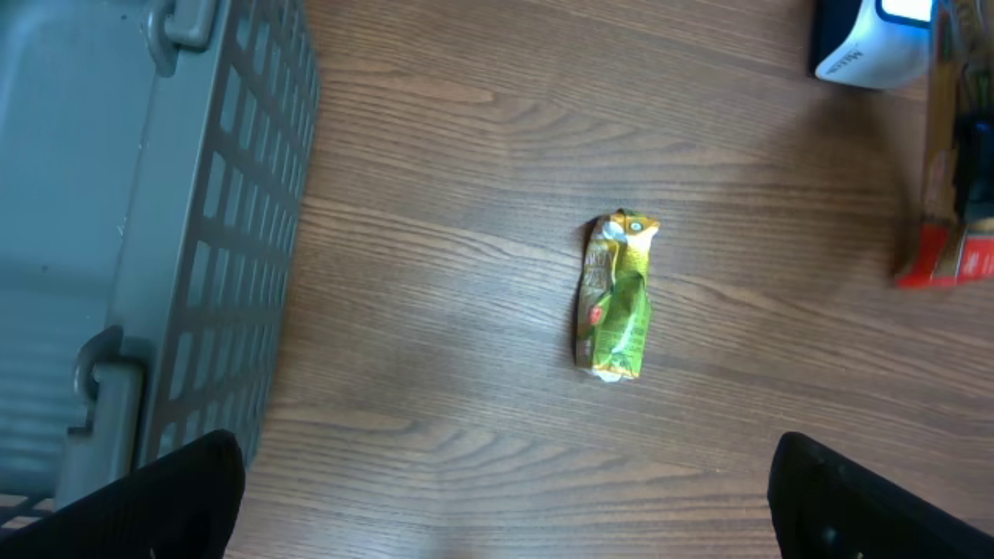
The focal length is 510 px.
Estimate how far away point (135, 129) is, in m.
0.395
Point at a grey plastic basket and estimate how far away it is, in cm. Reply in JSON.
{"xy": [156, 233], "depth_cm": 17.0}
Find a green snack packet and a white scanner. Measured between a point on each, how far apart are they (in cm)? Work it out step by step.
Green snack packet: at (617, 295), depth: about 39.2 cm
White scanner: at (870, 44), depth: about 41.9 cm
Offset in the image plane: about 30.5 cm
Depth offset = 41.9 - 39.2 = 2.7 cm
Total distance = sqrt(offset in the image plane^2 + depth offset^2) = sqrt(30.5^2 + 2.7^2) = 30.6 cm
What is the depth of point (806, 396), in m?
0.449
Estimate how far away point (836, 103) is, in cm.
47.1
